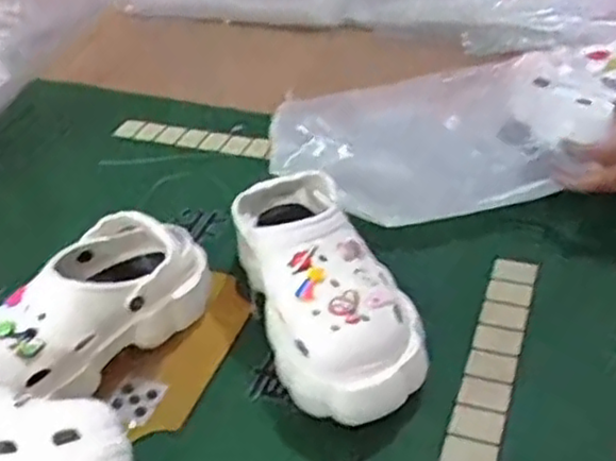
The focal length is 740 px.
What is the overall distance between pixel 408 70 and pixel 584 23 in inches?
10.02

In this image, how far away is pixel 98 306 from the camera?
0.596 m

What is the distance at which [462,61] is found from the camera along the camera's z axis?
41.30 inches

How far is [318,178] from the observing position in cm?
71.0

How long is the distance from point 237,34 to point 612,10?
23.10 inches

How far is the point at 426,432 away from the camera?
0.568m

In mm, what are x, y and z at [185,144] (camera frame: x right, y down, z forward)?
(-154, -108, 940)

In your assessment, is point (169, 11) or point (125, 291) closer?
point (125, 291)

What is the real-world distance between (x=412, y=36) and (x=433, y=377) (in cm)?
61.7

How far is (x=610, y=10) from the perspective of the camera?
1.030 metres

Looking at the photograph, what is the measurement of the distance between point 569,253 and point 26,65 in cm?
64.0

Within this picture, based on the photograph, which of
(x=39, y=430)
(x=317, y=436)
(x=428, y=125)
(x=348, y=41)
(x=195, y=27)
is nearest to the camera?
(x=39, y=430)

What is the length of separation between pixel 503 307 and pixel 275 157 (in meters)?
0.330

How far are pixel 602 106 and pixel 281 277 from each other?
380 mm

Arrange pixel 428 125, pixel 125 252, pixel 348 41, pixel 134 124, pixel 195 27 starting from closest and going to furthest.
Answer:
pixel 125 252, pixel 428 125, pixel 134 124, pixel 348 41, pixel 195 27

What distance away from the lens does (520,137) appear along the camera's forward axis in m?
0.795

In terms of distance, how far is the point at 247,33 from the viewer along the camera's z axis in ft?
4.080

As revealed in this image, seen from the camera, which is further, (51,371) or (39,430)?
(51,371)

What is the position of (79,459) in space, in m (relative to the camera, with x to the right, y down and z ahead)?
(-0.141, 0.142, 0.461)

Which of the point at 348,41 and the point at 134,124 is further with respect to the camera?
the point at 348,41

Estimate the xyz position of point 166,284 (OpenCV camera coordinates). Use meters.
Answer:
(-0.119, 0.045, 0.628)

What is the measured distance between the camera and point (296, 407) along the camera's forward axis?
0.589m

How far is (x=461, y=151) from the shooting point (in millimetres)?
781
